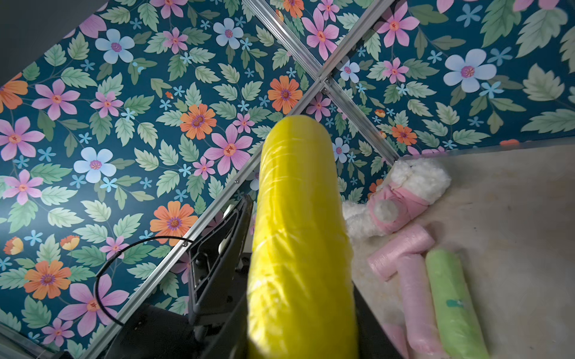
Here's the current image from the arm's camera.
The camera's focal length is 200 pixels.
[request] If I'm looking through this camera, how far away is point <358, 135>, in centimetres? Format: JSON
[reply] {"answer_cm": 74.9}
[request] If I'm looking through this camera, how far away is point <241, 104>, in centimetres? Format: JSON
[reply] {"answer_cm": 64.6}
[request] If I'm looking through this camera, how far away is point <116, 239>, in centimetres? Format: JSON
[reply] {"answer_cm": 56.3}
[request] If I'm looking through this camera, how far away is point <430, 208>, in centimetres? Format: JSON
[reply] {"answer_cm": 48.5}
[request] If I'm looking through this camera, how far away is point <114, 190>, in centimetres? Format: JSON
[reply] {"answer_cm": 56.0}
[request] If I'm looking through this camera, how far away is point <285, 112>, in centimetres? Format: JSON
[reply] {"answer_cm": 68.0}
